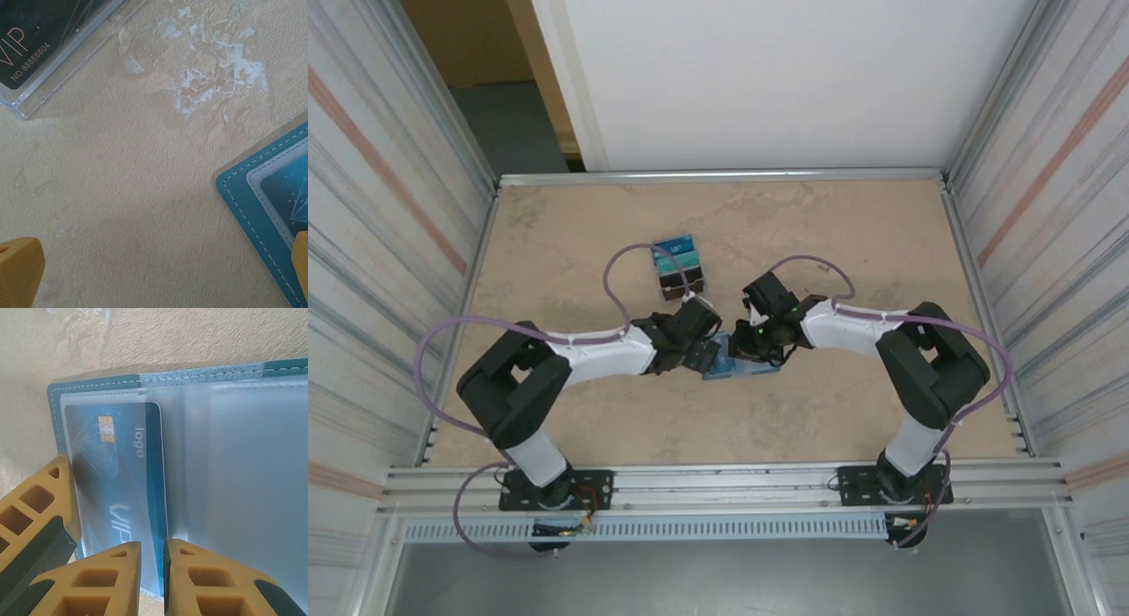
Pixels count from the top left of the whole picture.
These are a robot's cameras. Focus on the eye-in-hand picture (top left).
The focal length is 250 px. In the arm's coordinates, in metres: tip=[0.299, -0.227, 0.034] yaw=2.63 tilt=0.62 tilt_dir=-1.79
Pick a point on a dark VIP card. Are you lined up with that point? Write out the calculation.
Dark VIP card: pixel (17, 44)
Where the gripper would land if it went straight down: (173, 236)
Gap right in the image ≈ -0.068 m
Gap up in the image ≈ 0.084 m
Image right, in the arm's axes = (cos(yaw), sin(yaw)) = (cos(2.63), sin(2.63)) = (-0.872, 0.490)
Image up, in the arm's axes = (-sin(yaw), cos(yaw)) = (-0.490, -0.872)
Move = gap right × image right + gap up × image up = -0.068 × (-0.872, 0.490) + 0.084 × (-0.490, -0.872) = (0.018, -0.107) m
New position = tip + move = (0.299, -0.227) + (0.018, -0.107) = (0.317, -0.334) m
Length of the move = √(0.018² + (-0.107)²) = 0.109 m
Lined up (within 0.02 m)? 0.109 ≥ 0.02, so no
